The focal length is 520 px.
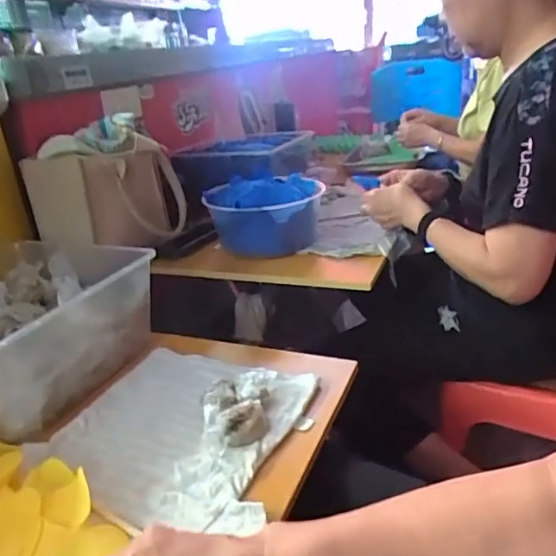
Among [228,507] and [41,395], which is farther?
[41,395]

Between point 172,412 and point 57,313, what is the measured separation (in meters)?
0.176

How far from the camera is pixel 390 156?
164.0cm

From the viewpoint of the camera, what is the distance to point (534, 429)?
0.861m

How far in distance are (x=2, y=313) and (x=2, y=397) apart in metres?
0.167

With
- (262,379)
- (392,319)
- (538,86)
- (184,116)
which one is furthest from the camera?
(184,116)

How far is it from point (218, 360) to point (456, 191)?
0.599 m

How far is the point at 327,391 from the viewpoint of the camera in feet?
2.091

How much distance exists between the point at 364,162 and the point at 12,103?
1.030m

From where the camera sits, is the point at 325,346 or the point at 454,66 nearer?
the point at 325,346

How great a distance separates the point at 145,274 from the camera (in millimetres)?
731

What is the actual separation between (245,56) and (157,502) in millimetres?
1535

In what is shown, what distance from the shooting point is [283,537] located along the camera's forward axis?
338mm

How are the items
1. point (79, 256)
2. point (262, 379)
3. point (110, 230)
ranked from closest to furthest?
point (262, 379) → point (79, 256) → point (110, 230)

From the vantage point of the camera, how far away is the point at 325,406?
611 millimetres

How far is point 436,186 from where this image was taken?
3.354 ft

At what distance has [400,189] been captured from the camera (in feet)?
3.035

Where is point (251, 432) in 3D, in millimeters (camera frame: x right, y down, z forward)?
(-29, 167, 561)

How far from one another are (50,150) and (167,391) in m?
0.496

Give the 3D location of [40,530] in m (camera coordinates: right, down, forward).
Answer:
(-0.210, 0.223, 0.457)

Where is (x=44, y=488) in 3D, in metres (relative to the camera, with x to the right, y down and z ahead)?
(-0.222, 0.200, 0.493)

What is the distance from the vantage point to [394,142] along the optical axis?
1.732 meters
